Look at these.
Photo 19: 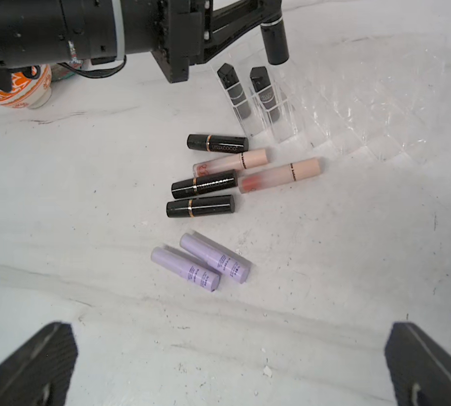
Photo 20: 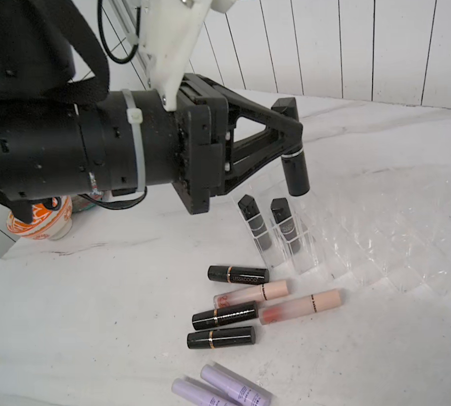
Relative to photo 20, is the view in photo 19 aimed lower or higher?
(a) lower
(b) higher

(a) lower

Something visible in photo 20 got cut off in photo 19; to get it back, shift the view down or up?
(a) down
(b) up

(b) up

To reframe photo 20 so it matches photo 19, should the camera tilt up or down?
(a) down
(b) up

(a) down

